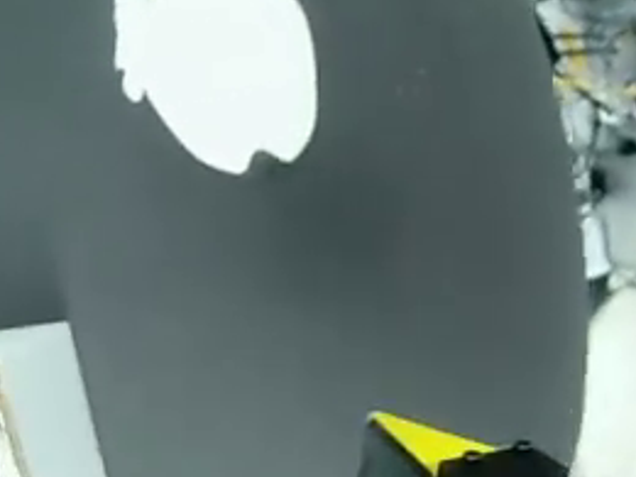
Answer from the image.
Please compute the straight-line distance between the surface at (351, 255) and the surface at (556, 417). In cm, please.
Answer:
21.1 centimeters.
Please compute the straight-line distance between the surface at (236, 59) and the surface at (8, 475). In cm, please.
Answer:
25.2 centimeters.
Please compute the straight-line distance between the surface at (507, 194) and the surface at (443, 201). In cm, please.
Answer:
4.9 centimeters.
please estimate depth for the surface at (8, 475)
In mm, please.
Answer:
213 millimeters.
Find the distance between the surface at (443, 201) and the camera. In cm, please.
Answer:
33.5 centimeters.
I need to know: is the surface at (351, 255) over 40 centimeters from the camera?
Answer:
No.
